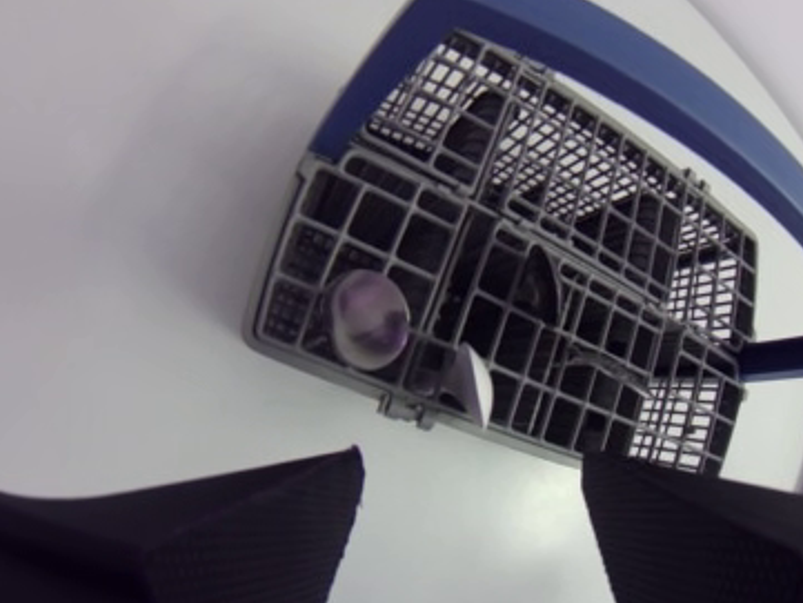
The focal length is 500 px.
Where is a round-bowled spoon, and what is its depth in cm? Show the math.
Location: (374, 317)
Edge pixels: (369, 270), (369, 370)
Apparent size = 370 − 270 = 100 px
Real size ≈ 2.9 cm
Depth = focal length × real size ÷ apparent size = 500 × 2.9 ÷ 100 = 14.5 cm
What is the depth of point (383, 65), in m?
0.105
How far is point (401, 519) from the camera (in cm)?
27.4
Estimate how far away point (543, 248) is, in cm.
18.3
